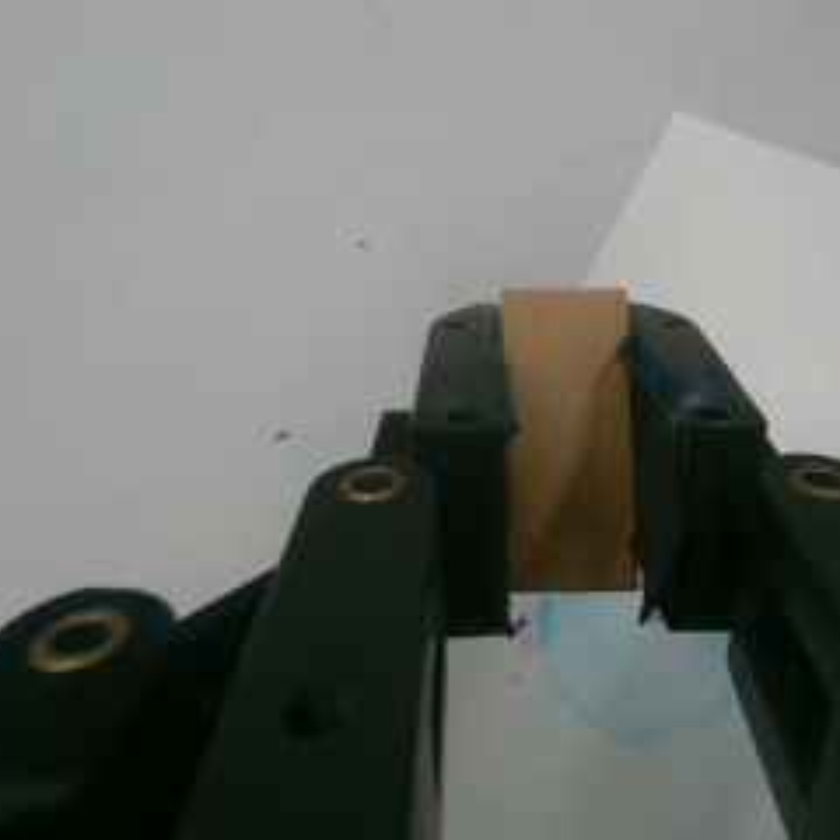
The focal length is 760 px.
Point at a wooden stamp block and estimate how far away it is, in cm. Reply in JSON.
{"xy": [568, 439], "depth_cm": 10.3}
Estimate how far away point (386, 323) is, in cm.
19.1
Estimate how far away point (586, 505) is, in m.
0.102
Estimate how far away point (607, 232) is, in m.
0.195
